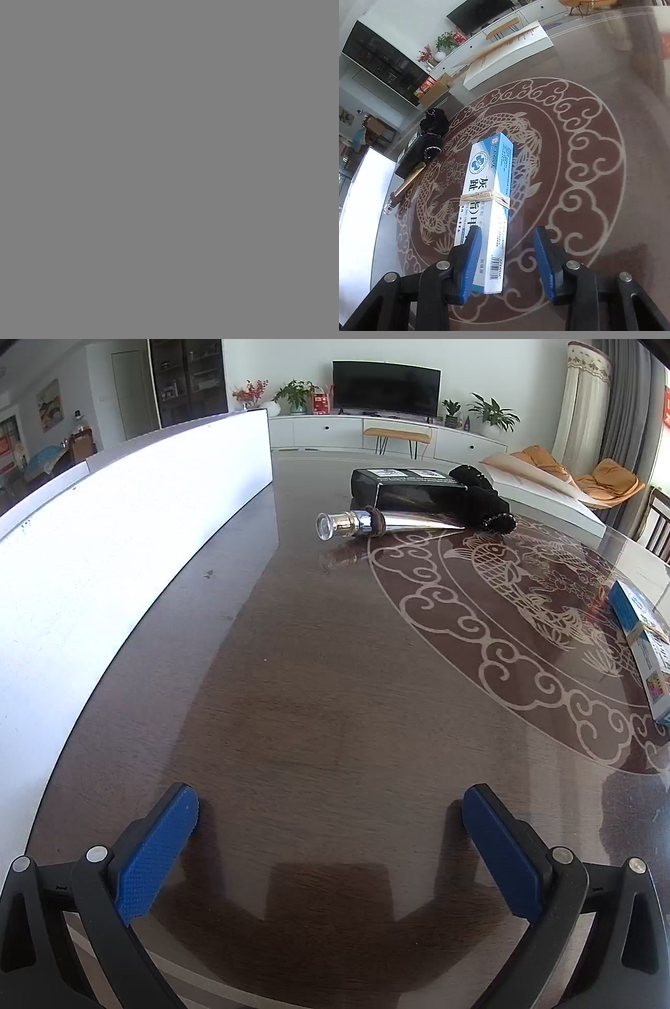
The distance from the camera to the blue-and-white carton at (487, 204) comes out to 13.9 cm.
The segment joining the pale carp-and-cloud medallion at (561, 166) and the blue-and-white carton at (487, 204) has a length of 6.9 cm.
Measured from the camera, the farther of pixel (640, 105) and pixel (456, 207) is pixel (456, 207).
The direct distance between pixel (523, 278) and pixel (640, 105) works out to 18.1 cm.
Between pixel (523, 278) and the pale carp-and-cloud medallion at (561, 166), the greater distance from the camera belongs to the pale carp-and-cloud medallion at (561, 166).
